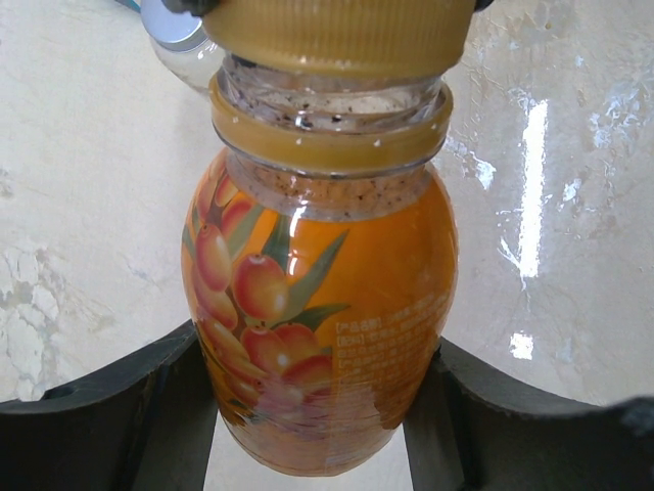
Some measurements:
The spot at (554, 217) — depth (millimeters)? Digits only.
327
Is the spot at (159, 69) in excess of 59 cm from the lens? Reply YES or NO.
NO
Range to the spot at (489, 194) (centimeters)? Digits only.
33.8
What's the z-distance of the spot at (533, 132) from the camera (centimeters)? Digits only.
33.2
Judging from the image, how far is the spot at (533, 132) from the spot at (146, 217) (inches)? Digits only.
14.7
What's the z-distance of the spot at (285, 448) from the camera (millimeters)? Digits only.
98
